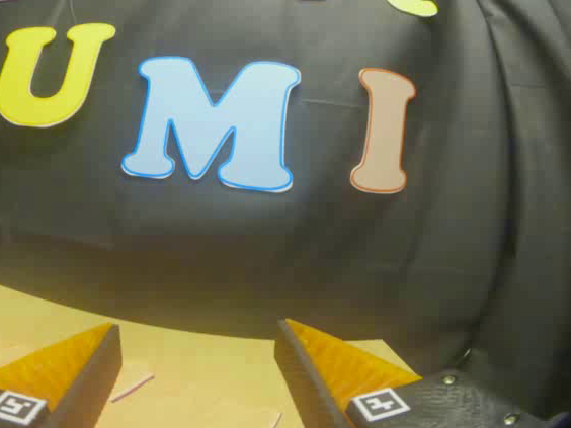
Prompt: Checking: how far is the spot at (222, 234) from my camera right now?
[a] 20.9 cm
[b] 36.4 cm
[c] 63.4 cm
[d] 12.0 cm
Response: c

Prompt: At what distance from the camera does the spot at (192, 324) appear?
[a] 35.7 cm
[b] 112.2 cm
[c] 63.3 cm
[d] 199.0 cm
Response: c

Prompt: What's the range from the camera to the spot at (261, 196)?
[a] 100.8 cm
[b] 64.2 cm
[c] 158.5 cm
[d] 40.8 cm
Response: b

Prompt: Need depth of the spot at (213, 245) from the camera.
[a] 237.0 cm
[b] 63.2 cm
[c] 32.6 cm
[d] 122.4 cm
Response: b

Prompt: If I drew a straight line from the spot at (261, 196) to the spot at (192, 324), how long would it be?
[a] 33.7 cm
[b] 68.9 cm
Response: a

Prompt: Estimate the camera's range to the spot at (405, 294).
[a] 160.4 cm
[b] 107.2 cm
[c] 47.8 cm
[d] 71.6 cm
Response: d

